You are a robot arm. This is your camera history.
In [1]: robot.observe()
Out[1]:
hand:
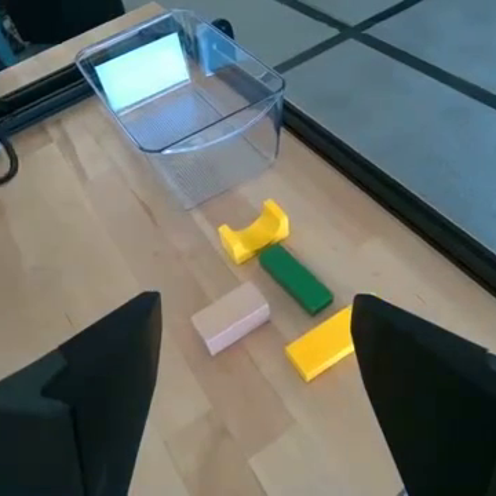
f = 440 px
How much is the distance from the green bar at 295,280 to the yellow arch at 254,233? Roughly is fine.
65 mm.
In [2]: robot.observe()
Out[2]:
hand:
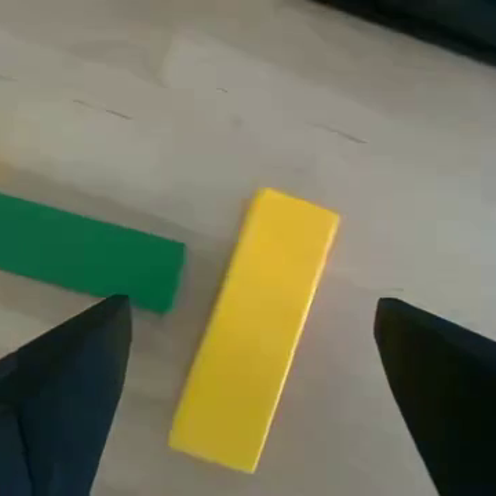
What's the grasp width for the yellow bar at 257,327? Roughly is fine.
29 mm.
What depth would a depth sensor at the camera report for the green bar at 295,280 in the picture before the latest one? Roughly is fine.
389 mm.
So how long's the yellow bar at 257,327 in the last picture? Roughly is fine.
89 mm.
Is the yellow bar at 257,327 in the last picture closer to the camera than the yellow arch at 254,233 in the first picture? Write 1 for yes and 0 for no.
1
